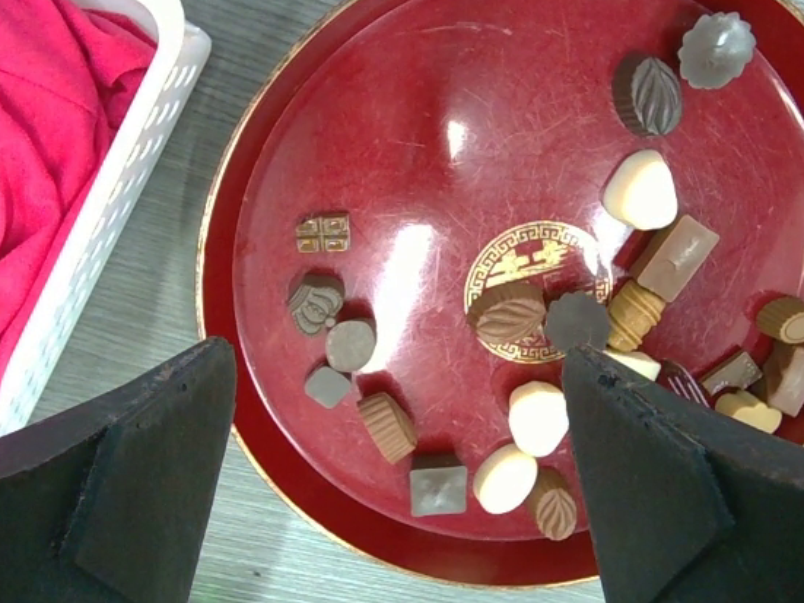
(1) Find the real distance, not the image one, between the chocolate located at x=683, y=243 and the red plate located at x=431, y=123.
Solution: 123 mm
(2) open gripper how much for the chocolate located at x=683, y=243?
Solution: 25 mm
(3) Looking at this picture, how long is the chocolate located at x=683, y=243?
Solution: 36 mm
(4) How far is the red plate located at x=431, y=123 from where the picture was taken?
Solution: 269 mm
